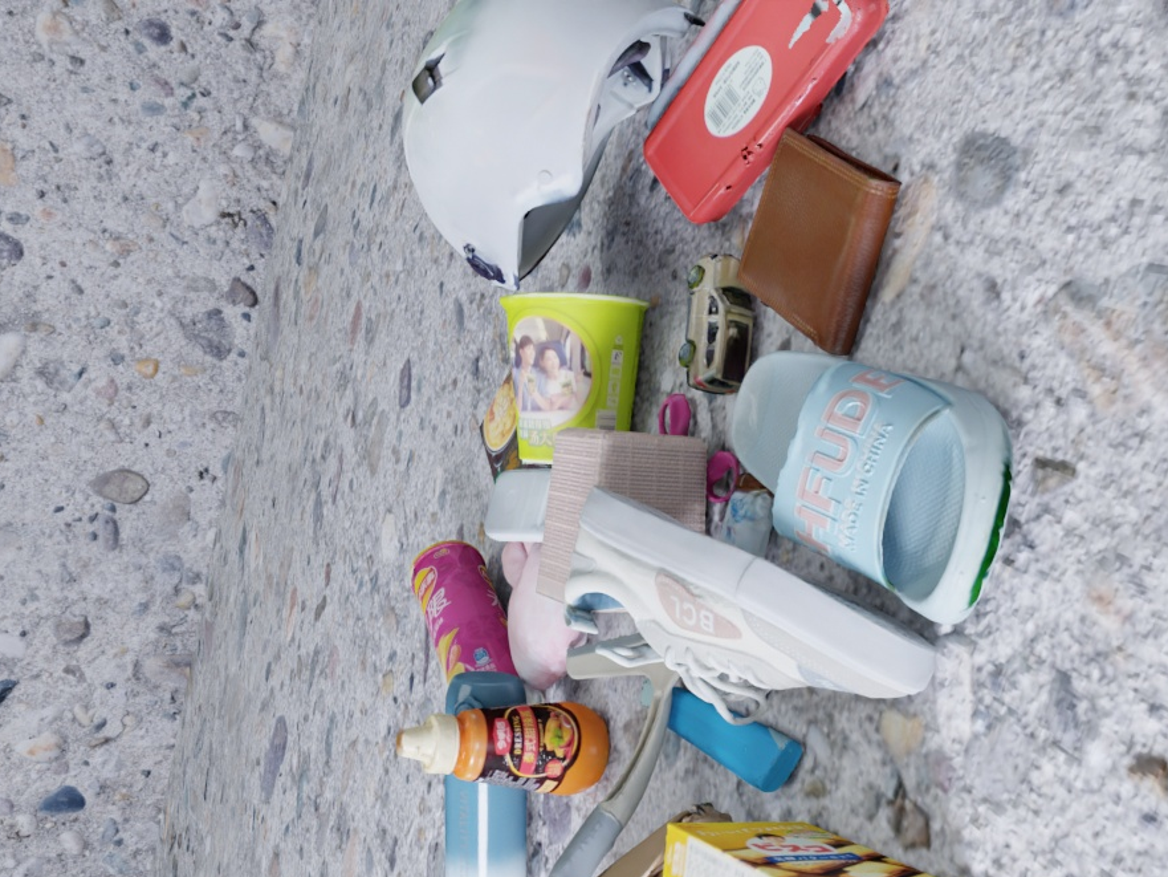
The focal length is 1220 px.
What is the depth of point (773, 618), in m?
0.597
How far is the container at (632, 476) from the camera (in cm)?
78.7
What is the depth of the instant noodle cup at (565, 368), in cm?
90.4
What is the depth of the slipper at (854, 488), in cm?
62.1
